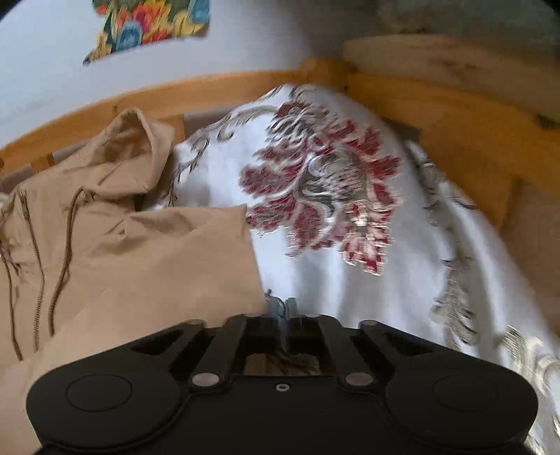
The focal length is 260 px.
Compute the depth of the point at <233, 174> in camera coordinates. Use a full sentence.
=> Relative to the camera, the point at <233, 174> sits at a depth of 0.229 metres.
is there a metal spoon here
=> No.
